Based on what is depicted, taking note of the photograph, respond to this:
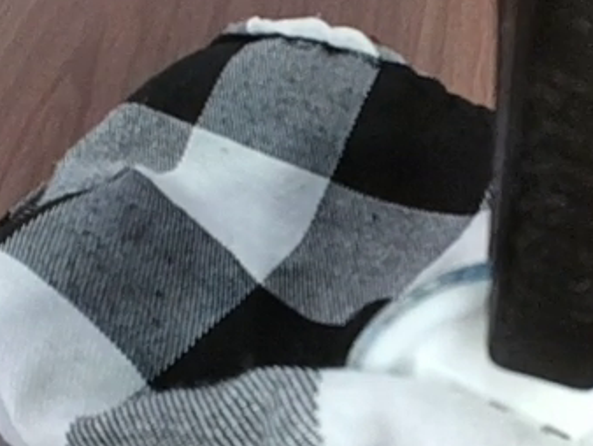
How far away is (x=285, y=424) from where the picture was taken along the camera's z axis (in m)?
0.066

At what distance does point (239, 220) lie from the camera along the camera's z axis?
13.2 centimetres

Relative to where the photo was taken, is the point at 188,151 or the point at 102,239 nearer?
the point at 102,239

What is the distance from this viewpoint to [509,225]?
0.048 m

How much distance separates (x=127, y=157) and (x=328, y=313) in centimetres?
6.5

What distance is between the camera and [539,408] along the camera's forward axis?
63 millimetres

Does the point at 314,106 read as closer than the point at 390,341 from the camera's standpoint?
No

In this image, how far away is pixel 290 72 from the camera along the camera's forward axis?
0.155 metres

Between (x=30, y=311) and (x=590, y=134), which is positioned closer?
(x=590, y=134)

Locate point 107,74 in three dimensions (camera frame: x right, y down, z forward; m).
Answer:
(-0.075, -0.059, 0.222)

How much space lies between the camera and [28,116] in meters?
0.219

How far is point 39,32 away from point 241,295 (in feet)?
0.624

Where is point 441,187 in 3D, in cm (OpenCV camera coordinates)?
(3.4, -0.9, 13.5)

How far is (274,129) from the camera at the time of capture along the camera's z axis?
14.7 centimetres

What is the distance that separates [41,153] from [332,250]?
135 millimetres

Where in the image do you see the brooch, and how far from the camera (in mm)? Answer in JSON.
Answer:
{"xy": [425, 343], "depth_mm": 64}

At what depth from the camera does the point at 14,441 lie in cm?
10.2

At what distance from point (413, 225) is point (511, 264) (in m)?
0.081
